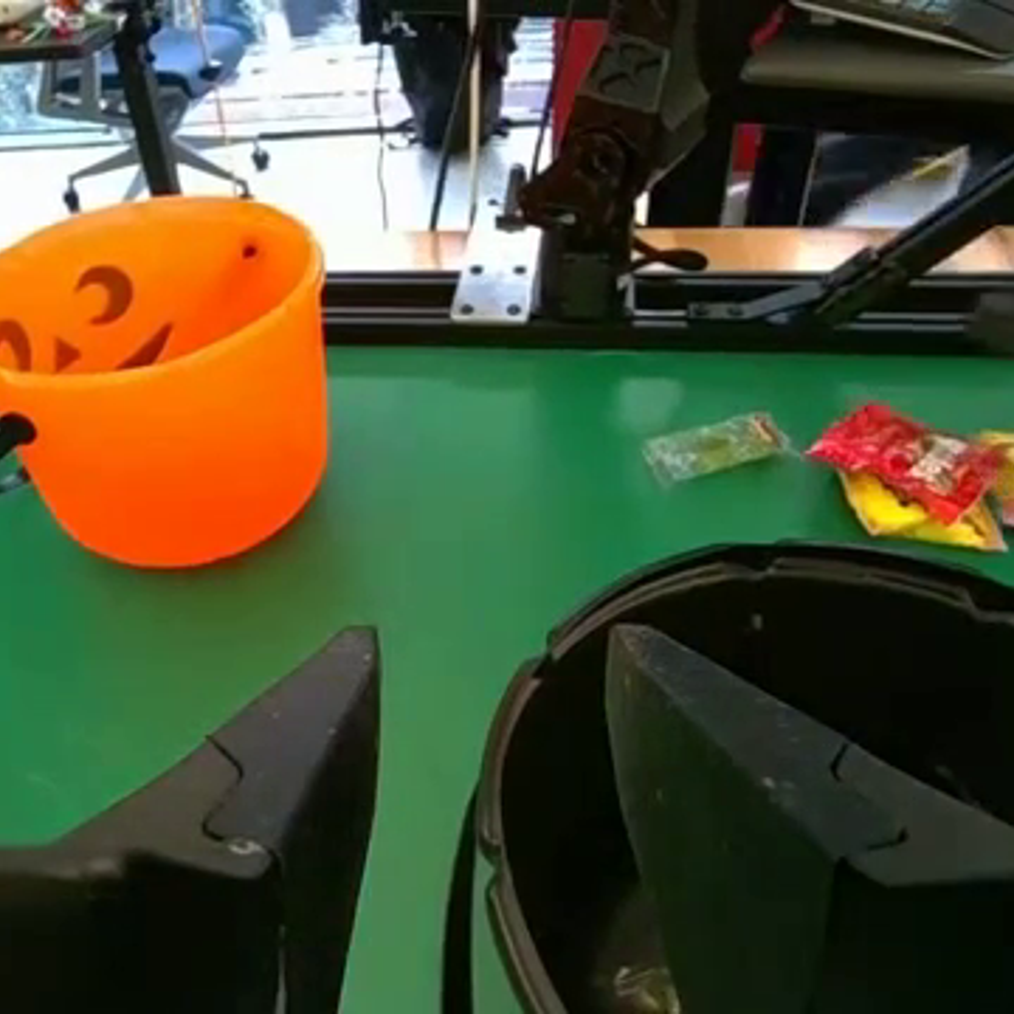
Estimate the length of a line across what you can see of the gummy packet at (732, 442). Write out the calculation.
Physical span ≈ 7.1 cm
Edges: (648, 464), (779, 431)
Apparent span = √((779 - 648)² + (464 - 431)²) = 135 px
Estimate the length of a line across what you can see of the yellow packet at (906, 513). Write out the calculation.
Physical span ≈ 7.1 cm
Edges: (846, 498), (1001, 538)
Apparent span = √((1001 - 846)² + (538 - 498)²) = 160 px
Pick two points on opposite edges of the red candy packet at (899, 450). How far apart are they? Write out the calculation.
Physical span ≈ 7.3 cm
Edges: (839, 421), (980, 491)
Apparent span = √((980 - 839)² + (491 - 421)²) = 157 px
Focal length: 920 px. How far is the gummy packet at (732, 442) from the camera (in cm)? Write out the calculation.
Depth = focal length · physical span / apparent span = 920 · 7.1 / 135 = 48.4 cm
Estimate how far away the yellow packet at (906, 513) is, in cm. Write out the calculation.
Depth = focal length · physical span / apparent span = 920 · 7.1 / 160 = 40.8 cm
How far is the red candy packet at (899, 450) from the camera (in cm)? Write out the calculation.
Depth = focal length · physical span / apparent span = 920 · 7.3 / 157 = 42.8 cm
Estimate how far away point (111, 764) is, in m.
0.377
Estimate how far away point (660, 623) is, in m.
0.264
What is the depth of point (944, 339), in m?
0.536
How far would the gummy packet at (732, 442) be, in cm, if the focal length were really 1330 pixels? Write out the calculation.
Depth = focal length · physical span / apparent span = 1330 · 7.1 / 135 = 69.9 cm
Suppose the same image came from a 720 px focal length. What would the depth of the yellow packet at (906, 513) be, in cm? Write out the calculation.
Depth = focal length · physical span / apparent span = 720 · 7.1 / 160 = 31.9 cm
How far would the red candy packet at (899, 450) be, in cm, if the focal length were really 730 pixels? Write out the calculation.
Depth = focal length · physical span / apparent span = 730 · 7.3 / 157 = 33.9 cm
